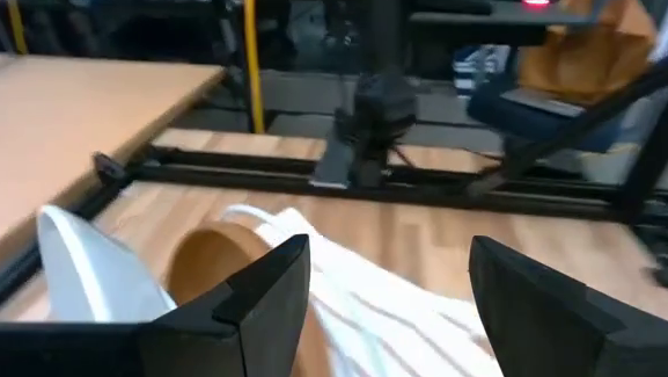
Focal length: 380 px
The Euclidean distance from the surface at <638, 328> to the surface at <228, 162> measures 23.5 inches.
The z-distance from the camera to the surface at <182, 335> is 1.7 inches.
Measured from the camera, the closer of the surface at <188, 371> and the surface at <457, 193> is the surface at <188, 371>.
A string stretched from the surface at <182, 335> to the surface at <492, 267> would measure 2.8 inches.
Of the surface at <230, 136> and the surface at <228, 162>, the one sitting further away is the surface at <230, 136>.
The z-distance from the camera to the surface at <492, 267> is 3.4 inches.
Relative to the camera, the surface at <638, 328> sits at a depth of 2.2 inches.
